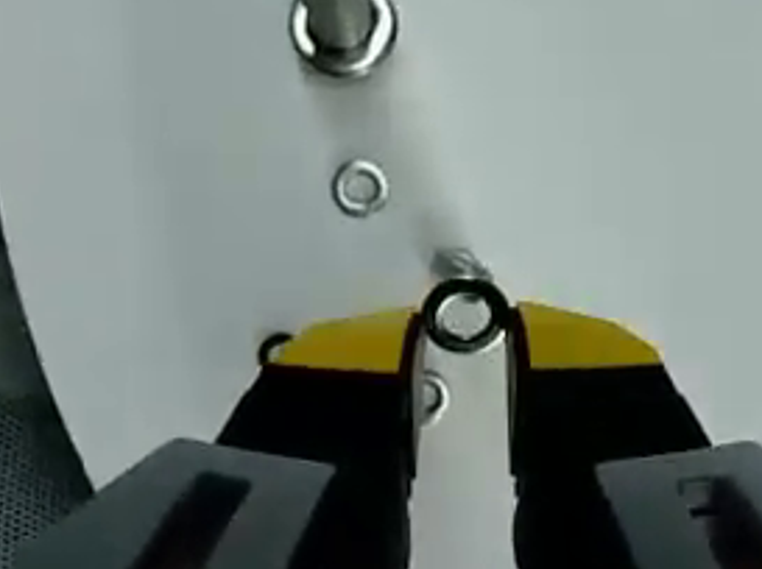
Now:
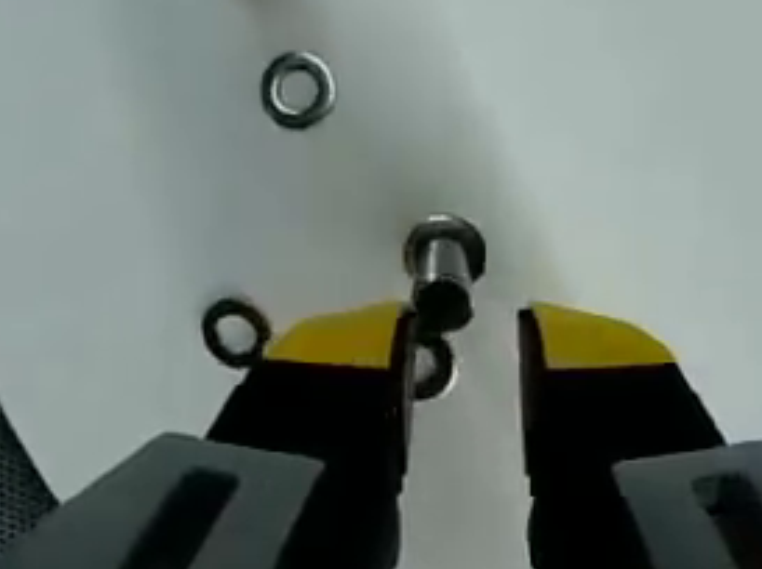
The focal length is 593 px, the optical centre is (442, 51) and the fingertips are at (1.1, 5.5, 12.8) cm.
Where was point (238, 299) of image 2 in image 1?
[287, 334]
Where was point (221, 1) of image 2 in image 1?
[304, 115]
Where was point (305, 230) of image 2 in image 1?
[350, 290]
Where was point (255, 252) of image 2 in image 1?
[303, 301]
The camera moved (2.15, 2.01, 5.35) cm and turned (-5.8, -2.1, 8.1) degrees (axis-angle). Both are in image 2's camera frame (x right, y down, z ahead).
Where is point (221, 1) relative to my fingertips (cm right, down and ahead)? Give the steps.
Same point in image 1: (304, 115)
Lens distortion: small
Corrected for the turn = (304, 115) rotated by (5.8, 2.1, -8.1) degrees = (334, 72)
Parallax in x = 334 − 221 = 113 px
Pixels from centre = 334 − 442 = -108 px
Depth = (focal length × move right − pixels from centre × move ahead) / parallax = (593 × 2.15 − (-108) × 5.35) / 113 = (1274.95 − (-577.8)) / 113 = 1852.75 / 113 = 16.4 cm
Right of the camera ≈ -6.4 cm
Down from the camera ≈ -1.5 cm
Offset = (right, down, depth) − fingertips = (-6.4, -1.5, 16.4) − (1.1, 5.5, 12.8) = (-7.5, -7.0, 3.6) cm
Would the fingertips close on that exact spot? no
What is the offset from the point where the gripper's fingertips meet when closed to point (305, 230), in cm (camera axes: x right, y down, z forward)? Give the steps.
Same point in image 1: (350, 290)
Lens distortion: noticeable, but triangulation still works here
Corrected for the turn = (350, 290) rotated by (5.8, 2.1, -8.1) degrees = (404, 231)
Parallax in x = 404 − 305 = 99 px
Pixels from centre = 404 − 442 = -38 px
Depth = (focal length × move right − pixels from centre × move ahead) / parallax = (593 × 2.15 − (-38) × 5.35) / 99 = (1274.95 − (-203.3)) / 99 = 1478.25 / 99 = 14.9 cm
Right of the camera ≈ -3.6 cm
Down from the camera ≈ 4.7 cm
Offset = (right, down, depth) − fingertips = (-3.6, 4.7, 14.9) − (1.1, 5.5, 12.8) = (-4.7, -0.8, 2.1) cm
Would the fingertips close on that exact spot? no
